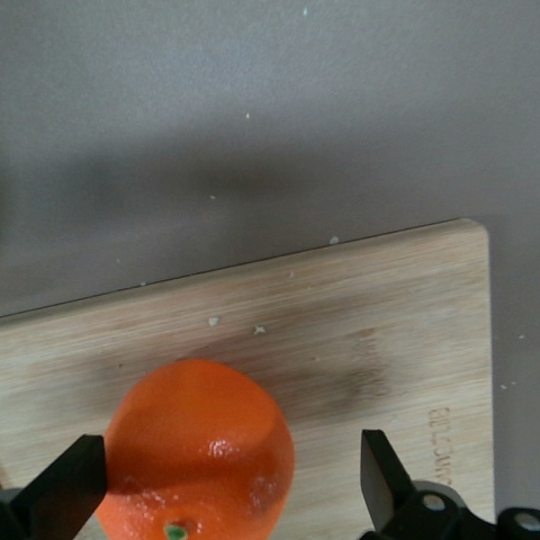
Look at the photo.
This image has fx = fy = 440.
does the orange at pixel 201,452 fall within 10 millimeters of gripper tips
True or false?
False.

